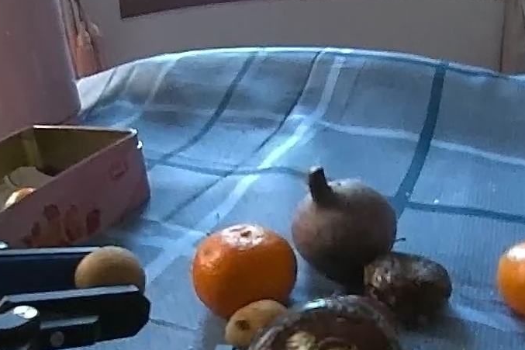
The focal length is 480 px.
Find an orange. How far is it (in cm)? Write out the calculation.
Pixel: (244, 263)
Endpoints: (192, 282), (294, 254)
Size in pixels = sqrt((294 - 192)^2 + (282 - 254)^2) = 106 px
Real size ≈ 4.7 cm
Depth = focal length * real size / size in pixels = 480 * 4.7 / 106 = 21.3 cm
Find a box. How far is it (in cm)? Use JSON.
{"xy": [89, 176], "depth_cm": 26.8}
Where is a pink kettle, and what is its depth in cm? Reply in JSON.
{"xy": [12, 77], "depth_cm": 42.2}
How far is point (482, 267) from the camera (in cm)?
24.1
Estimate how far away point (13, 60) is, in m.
0.416
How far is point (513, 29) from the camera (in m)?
2.167
